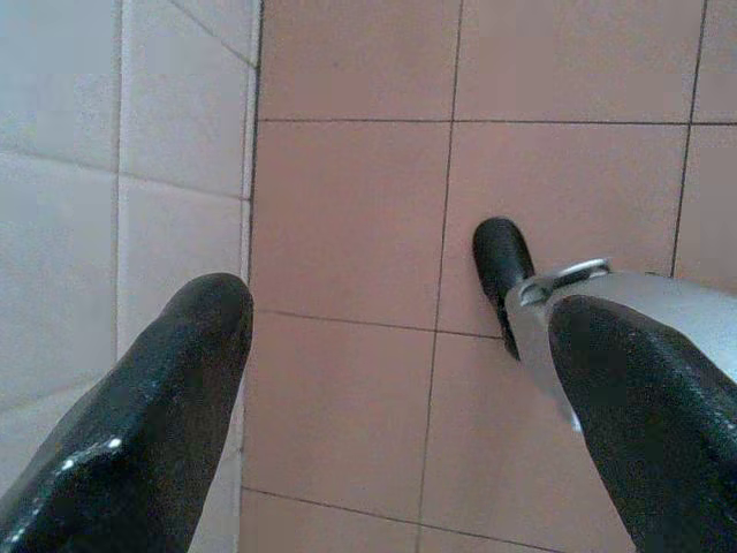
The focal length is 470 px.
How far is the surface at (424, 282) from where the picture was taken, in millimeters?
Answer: 661 millimeters
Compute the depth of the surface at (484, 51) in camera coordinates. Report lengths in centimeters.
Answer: 62.2 centimeters
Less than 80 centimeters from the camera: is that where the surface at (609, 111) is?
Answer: yep
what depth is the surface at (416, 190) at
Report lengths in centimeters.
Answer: 65.5 centimeters
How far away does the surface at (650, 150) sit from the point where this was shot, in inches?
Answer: 23.1 inches
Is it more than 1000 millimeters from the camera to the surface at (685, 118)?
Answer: nope
